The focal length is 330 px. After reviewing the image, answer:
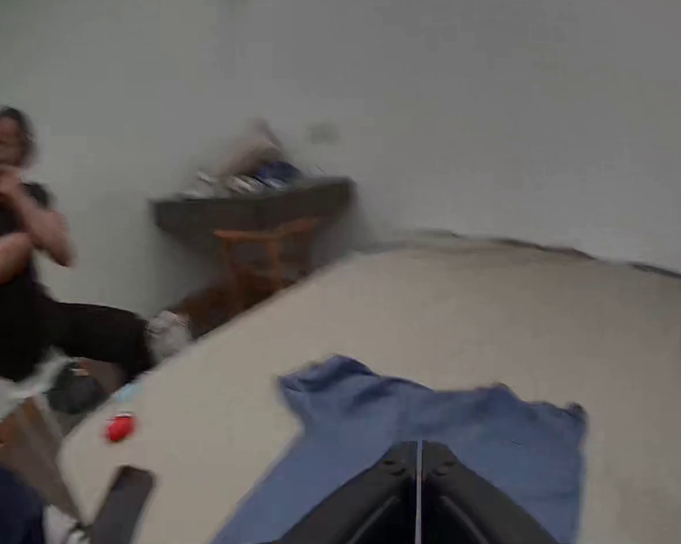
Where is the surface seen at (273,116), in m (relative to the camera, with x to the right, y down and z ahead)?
(-0.414, -0.879, 1.751)

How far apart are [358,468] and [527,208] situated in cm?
123.7

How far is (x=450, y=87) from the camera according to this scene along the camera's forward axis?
3.967 feet

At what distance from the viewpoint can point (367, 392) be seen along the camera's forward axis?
1.531ft

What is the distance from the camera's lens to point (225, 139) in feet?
6.43

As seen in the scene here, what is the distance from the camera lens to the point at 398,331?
68.8 cm

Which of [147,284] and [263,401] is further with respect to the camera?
[147,284]

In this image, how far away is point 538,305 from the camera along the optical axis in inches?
29.33

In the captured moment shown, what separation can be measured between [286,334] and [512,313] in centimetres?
53.6

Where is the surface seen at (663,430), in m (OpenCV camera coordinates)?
(0.499, 0.250, 0.297)

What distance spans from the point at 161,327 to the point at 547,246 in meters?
1.60

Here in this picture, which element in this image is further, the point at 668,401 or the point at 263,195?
the point at 263,195

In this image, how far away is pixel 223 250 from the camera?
139.5cm

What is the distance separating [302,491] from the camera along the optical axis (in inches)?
13.01

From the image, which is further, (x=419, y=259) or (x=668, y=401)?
(x=419, y=259)

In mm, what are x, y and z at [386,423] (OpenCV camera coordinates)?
(56, 204, 408)

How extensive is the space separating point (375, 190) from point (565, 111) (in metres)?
0.92

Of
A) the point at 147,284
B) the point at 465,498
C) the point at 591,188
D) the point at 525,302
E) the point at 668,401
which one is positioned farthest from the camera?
the point at 147,284

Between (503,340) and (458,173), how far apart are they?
3.011 feet

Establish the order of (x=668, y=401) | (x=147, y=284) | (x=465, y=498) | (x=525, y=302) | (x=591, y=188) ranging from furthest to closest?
(x=147, y=284) → (x=591, y=188) → (x=525, y=302) → (x=668, y=401) → (x=465, y=498)

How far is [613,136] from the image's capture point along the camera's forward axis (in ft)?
2.93

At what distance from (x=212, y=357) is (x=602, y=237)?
1414 millimetres

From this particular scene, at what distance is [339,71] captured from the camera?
1.46 meters
